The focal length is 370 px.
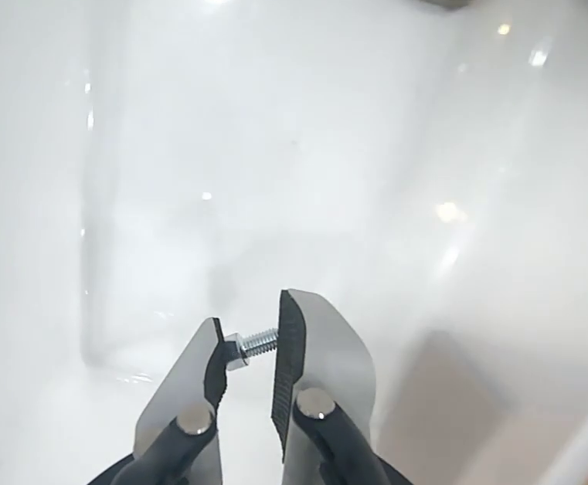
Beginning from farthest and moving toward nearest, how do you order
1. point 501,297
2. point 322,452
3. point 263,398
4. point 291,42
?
point 263,398
point 501,297
point 291,42
point 322,452

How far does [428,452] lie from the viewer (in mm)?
162

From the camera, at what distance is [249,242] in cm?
17.7

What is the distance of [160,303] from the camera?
0.182m

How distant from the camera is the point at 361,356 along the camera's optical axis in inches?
3.75

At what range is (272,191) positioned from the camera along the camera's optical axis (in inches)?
6.75

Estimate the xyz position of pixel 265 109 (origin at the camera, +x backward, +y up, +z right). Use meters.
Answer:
(-0.161, 0.054, -0.013)

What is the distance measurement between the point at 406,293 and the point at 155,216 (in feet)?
0.420

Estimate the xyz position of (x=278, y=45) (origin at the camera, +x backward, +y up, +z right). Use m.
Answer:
(-0.155, 0.076, -0.007)

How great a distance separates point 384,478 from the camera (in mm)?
67

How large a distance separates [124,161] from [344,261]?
0.362 ft

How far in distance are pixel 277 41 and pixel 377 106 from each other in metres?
0.047

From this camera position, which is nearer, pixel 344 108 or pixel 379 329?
pixel 344 108

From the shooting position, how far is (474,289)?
18.4 centimetres

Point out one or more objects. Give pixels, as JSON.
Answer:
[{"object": "small bolt", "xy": [255, 342]}]

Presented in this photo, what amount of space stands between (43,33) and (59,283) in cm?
10.9

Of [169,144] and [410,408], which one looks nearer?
[169,144]

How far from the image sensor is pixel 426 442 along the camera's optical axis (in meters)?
0.166
